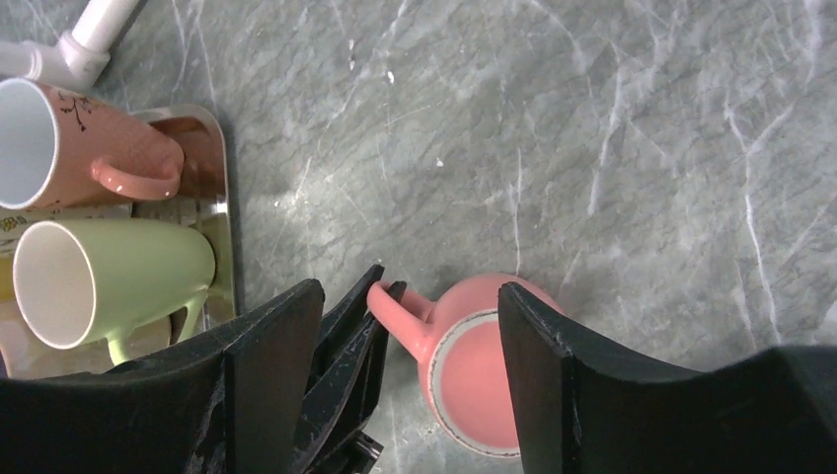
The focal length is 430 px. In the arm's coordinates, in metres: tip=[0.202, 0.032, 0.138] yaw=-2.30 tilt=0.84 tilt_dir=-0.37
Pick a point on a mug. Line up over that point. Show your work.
Mug: pixel (106, 274)
Where the gripper would land: (494, 245)
Offset right in the image: about -0.215 m
Offset up in the image: about -0.016 m
Image right, in the arm's axes = (cos(yaw), sin(yaw)) = (cos(-2.30), sin(-2.30)) = (-0.666, -0.746)
Image up, in the arm's axes = (-sin(yaw), cos(yaw)) = (0.746, -0.666)
Move = offset right * image right + offset up * image up = -0.215 * (-0.666, -0.746) + (-0.016) * (0.746, -0.666) = (0.131, 0.171) m
Target = tip + move = (0.202, 0.032) + (0.131, 0.171) = (0.333, 0.203) m
Length of the move = sqrt(0.131^2 + 0.171^2) = 0.215 m
Lined up before the move (within 0.02 m)? 0.215 >= 0.02, so no
